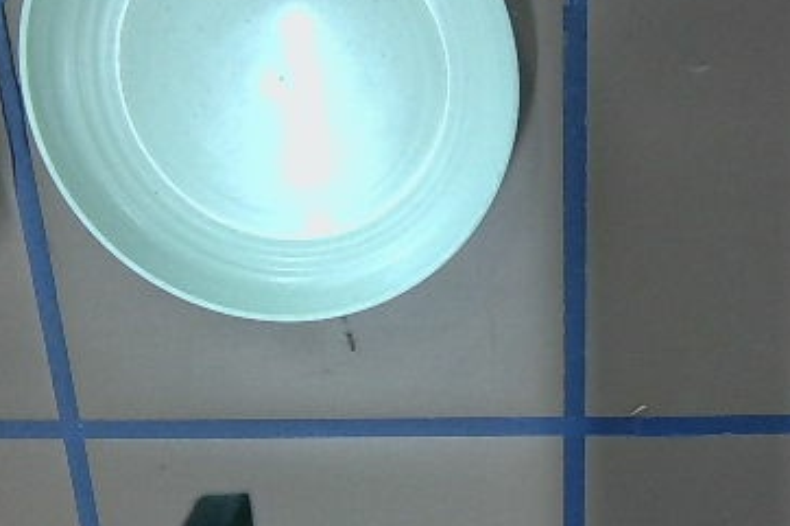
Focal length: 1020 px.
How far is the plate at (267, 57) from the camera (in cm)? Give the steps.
Physical span ≈ 19.4 cm
Opposite edges: (20, 68), (516, 68)
Span in the image = 516 - 20 = 496 px
Distance = focal length · physical span / span in the image = 1020 · 19.4 / 496 = 39.9 cm
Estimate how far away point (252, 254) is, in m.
0.436
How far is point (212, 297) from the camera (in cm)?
42.8
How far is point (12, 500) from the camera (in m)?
0.500
